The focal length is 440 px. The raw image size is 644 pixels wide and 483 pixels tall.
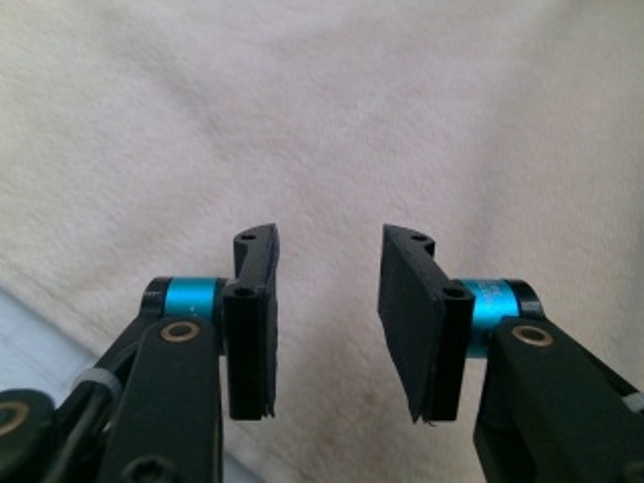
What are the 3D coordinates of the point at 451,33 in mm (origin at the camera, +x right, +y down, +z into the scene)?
(65, -105, 224)

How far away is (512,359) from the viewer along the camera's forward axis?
6.7cm

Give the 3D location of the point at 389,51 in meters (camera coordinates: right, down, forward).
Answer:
(0.032, -0.090, 0.210)

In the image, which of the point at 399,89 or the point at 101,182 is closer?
the point at 101,182

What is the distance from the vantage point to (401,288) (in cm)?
9.1

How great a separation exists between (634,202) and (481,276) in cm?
7.7

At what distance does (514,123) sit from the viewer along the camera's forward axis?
0.632 feet

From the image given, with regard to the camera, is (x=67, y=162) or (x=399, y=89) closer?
(x=67, y=162)

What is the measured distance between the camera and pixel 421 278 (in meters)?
0.080

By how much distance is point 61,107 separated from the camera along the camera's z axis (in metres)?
0.167

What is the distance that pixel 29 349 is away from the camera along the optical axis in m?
0.118

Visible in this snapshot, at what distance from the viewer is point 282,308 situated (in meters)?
0.135

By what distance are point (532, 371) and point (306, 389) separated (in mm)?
72

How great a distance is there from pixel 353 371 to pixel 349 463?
24 mm

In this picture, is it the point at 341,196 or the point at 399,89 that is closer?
the point at 341,196

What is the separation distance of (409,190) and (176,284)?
10.7 centimetres

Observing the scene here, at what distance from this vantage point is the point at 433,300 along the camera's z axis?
0.074m
